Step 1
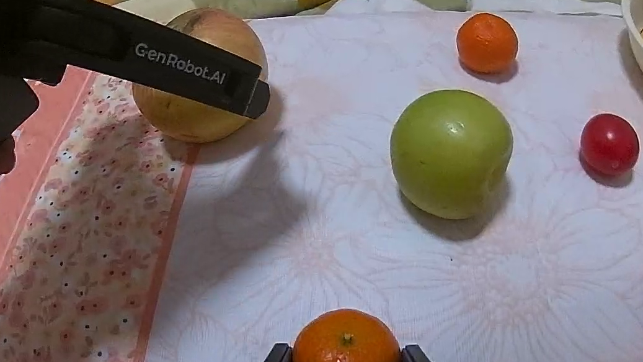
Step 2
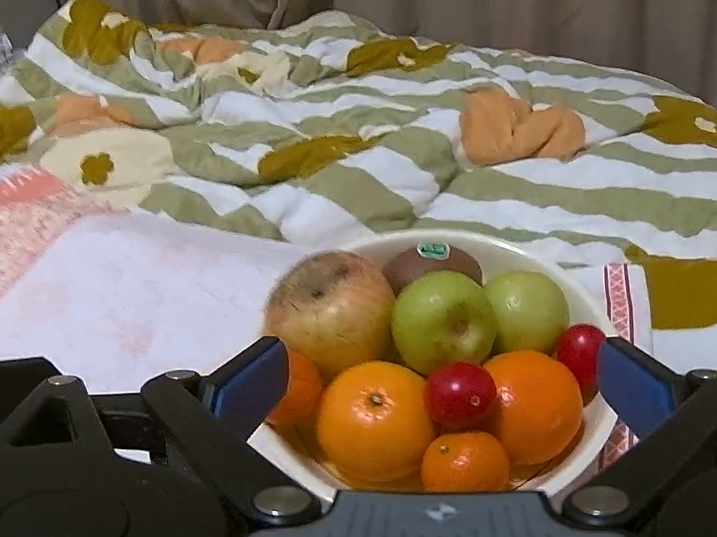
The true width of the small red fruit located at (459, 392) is 3.1 cm.
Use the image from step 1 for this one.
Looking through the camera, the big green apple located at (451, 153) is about 16.7 cm away.
